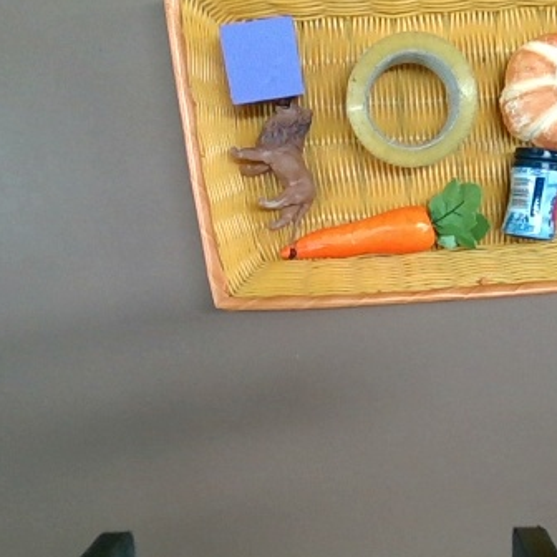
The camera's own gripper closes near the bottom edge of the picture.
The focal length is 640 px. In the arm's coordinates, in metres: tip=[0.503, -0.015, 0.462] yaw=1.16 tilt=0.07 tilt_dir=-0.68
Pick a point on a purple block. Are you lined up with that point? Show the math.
Purple block: at (261, 60)
Spot straight below the gripper: (359, 292)
Error right in the picture ~ -0.077 m
Error up in the picture ~ 0.191 m
Picture right, in the arm's axes = (cos(yaw), sin(yaw)) = (cos(1.16), sin(1.16)) = (0.399, 0.917)
Picture up, in the arm's axes = (-sin(yaw), cos(yaw)) = (-0.917, 0.399)
Move = error right * picture right + error up * picture up = -0.077 * (0.399, 0.917) + 0.191 * (-0.917, 0.399) = (-0.206, 0.006) m
Goal = tip + move = (0.503, -0.015) + (-0.206, 0.006) = (0.297, -0.009) m
Length of the move = sqrt((-0.206)**2 + 0.006**2) = 0.206 m
Lined up (within 0.02 m)? 0.206 >= 0.02, so no
